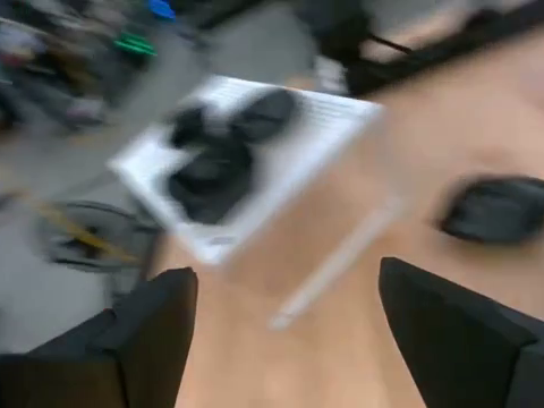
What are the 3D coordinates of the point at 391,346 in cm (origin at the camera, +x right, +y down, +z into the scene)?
(10.7, 12.8, 33.3)

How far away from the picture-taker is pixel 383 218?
0.436m

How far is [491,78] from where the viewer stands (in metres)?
0.517

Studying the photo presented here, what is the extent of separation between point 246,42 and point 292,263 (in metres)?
3.412

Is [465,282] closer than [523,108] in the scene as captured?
Yes

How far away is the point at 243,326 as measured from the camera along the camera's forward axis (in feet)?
1.364

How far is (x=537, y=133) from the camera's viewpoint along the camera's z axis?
423 mm

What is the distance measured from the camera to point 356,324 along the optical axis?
0.360 m

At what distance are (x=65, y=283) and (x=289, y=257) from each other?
2238 millimetres

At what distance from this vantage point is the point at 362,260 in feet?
1.343

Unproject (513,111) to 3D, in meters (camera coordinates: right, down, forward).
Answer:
(0.292, -0.112, 0.459)

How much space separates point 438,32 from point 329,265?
470 millimetres

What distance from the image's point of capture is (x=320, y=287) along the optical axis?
40.8 centimetres

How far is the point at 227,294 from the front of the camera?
0.459 meters

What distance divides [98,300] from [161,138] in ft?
5.762

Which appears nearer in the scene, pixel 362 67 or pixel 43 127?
pixel 362 67

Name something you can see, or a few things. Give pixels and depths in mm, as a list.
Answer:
- loose plate (503,209): 350 mm

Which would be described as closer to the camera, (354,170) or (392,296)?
(392,296)
